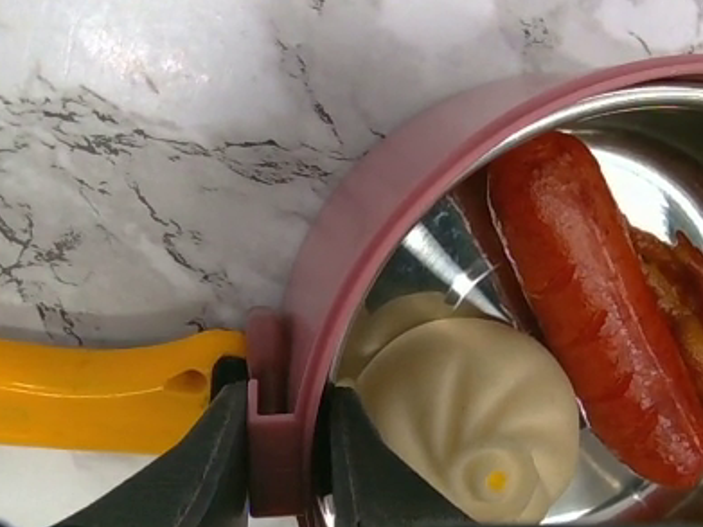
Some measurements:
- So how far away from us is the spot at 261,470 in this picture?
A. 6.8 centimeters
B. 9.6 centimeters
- B
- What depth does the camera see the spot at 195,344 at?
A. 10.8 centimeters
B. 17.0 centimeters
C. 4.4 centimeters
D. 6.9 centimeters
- B
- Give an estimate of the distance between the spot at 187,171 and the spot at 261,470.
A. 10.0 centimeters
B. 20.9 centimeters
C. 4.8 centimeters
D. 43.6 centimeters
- A
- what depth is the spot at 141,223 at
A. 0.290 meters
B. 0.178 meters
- B
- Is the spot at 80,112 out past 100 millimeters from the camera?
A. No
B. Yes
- B
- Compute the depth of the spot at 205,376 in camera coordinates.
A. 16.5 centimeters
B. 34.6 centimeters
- A
